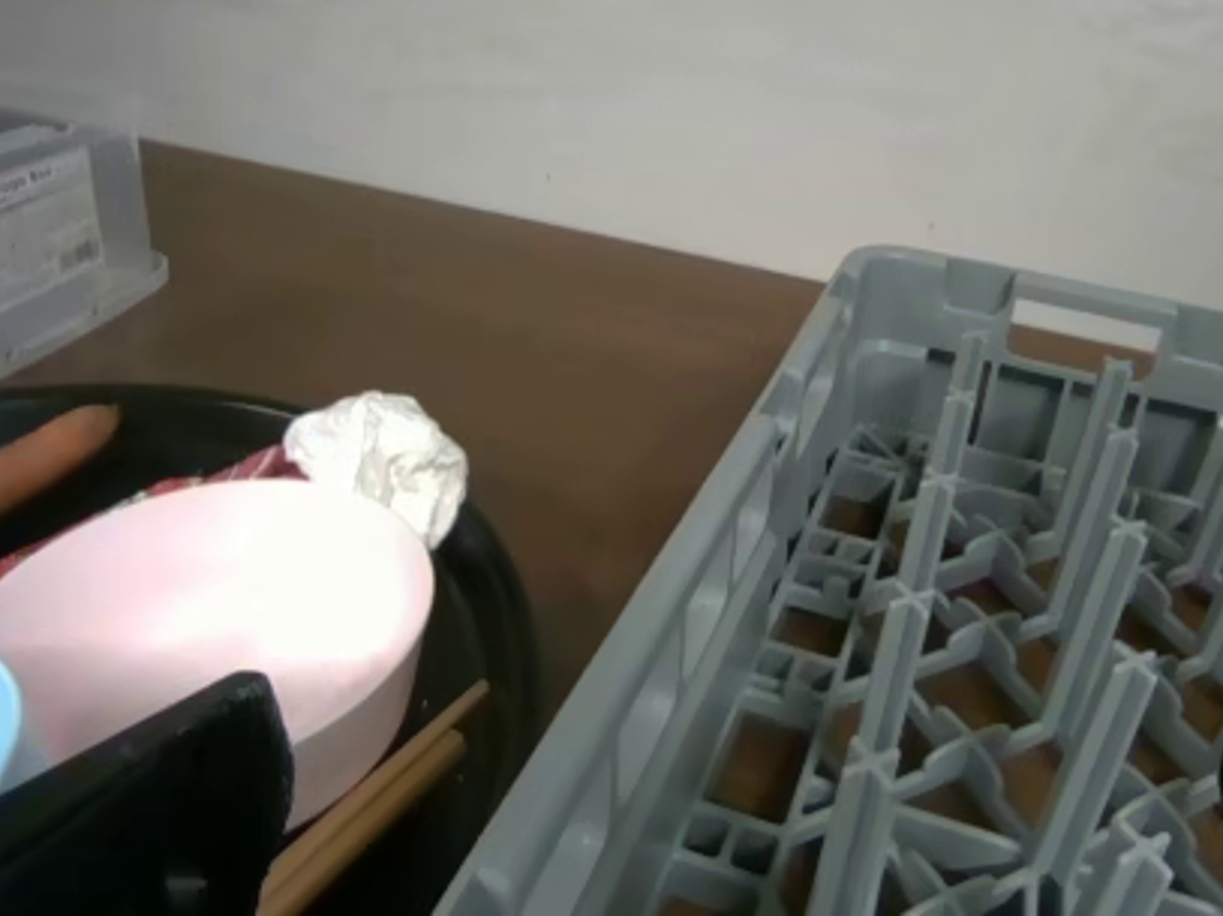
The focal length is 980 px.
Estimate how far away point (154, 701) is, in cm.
28.6
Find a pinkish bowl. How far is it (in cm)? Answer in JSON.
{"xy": [247, 575], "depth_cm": 31.5}
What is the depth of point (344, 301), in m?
0.56
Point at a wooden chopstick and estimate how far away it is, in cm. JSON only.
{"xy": [341, 836], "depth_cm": 25.0}
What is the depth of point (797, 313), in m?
0.60
